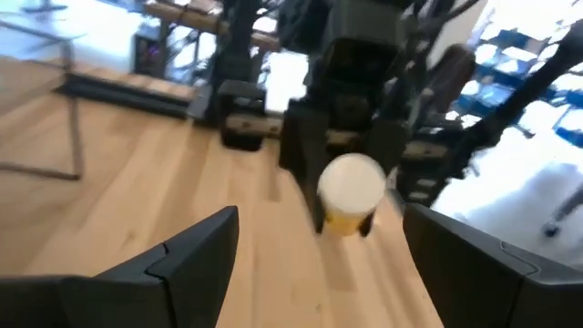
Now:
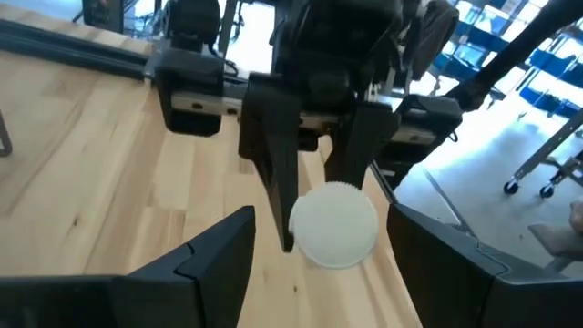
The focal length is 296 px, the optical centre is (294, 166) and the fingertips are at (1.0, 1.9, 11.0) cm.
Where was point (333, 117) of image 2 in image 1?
[356, 134]
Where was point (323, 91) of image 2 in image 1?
[347, 109]
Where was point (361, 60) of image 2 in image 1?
[376, 85]
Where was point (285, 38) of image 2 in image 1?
[316, 71]
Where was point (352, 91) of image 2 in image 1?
[371, 111]
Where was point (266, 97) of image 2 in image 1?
[302, 113]
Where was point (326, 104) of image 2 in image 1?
[350, 122]
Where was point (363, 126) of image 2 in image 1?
[379, 136]
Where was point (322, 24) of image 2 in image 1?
[345, 57]
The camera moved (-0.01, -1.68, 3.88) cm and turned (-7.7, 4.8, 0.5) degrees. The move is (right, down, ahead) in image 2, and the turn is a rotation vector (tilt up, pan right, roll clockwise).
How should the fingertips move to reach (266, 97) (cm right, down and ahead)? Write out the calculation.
Same point in image 1: (302, 113)
Lens distortion: too large to triangulate
Estimated depth ~ 15.3 cm
Right of the camera = (x - centre x) * depth / focal length = (266 - 294) * 15.3 / 296 = -1.4 cm
Down from the camera = (y - centre y) * depth / focal length = (97 - 166) * 15.3 / 296 = -3.6 cm
From the fingertips = (right, down, depth) - fingertips = (-1.4, -3.6, 15.3) - (1.0, 1.9, 11.0) = (-2.4, -5.5, 4.3) cm
Would closing now pinch that exact spot? no
